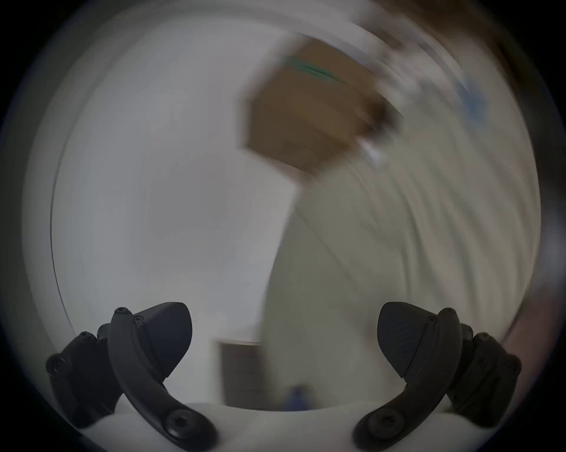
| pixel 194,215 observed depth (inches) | 41.1 |
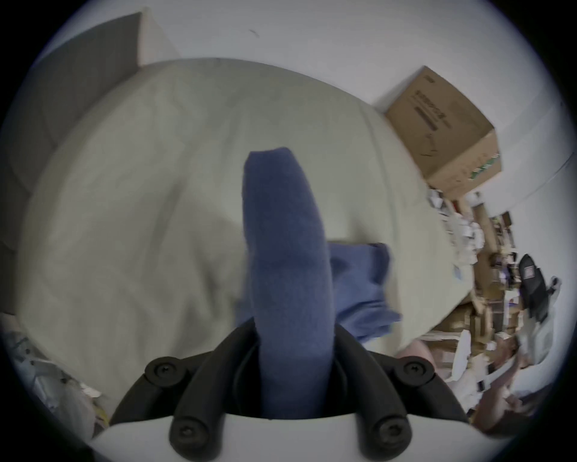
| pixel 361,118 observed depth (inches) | 24.9 |
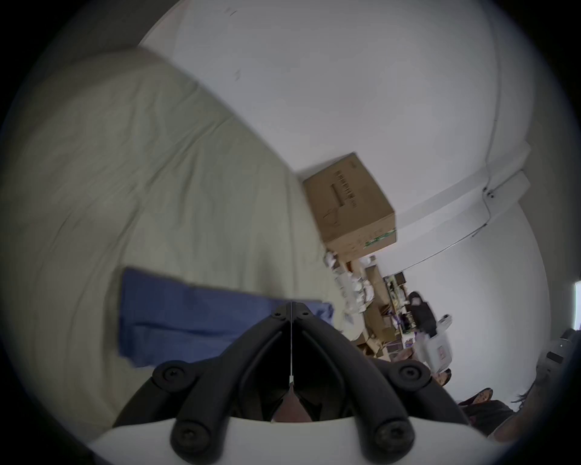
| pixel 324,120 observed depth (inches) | 36.9 |
